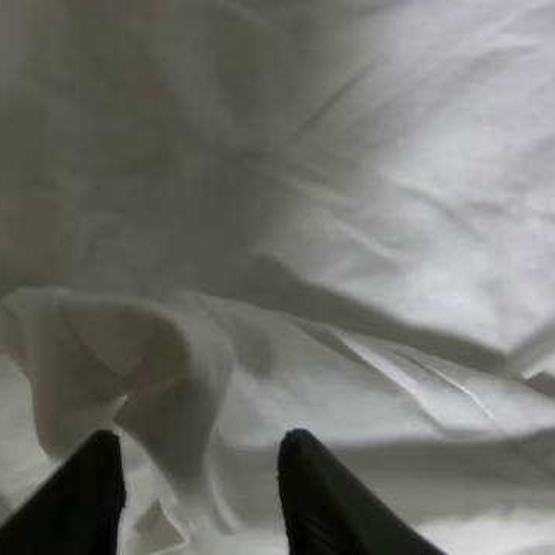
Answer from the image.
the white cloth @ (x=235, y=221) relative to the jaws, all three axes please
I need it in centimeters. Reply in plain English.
1.0 centimetres right, 2.4 centimetres up and 6.4 centimetres forward in the hand's frame.
